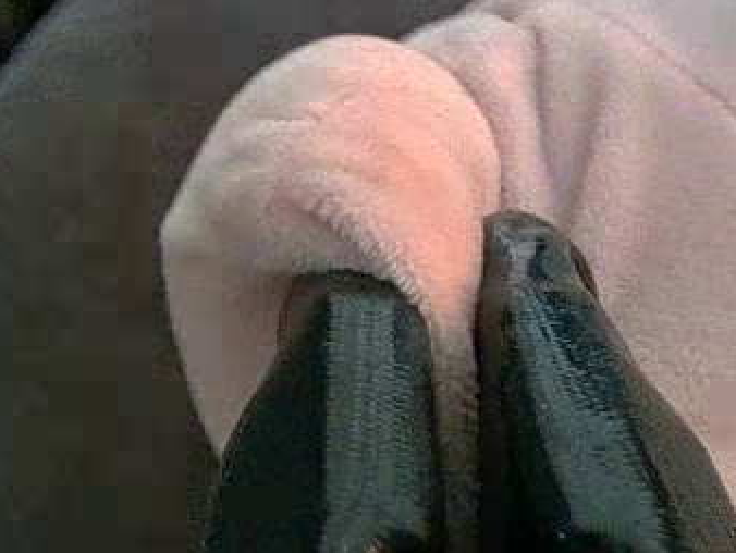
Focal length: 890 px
> Find the difference in distance from the camera, the surface at column 684, row 338 versus the surface at column 214, row 549. Report lengths in inches.
~1.6 in
> Need depth of the pillow near column 342, row 153 from the camera. Report lengths in inches.
~3.3 in
> What distance separates the surface at column 253, row 168 from the camera, in inches?
~3.5 in
> Which has the larger distance to the camera, the surface at column 105, row 62 or the surface at column 510, row 162?
The surface at column 105, row 62
> The surface at column 53, row 101 is how far from the camera, in inches?
~11.3 in
> Distance of the pillow near column 342, row 153 relative to the surface at column 684, row 338, in inches?
~1.8 in
> How far into the scene is the surface at column 48, row 201, counting from the camera, in inches?
~10.5 in
> how far apart the surface at column 253, row 168 and the surface at column 53, row 101
Report lengths in inches.
~8.8 in
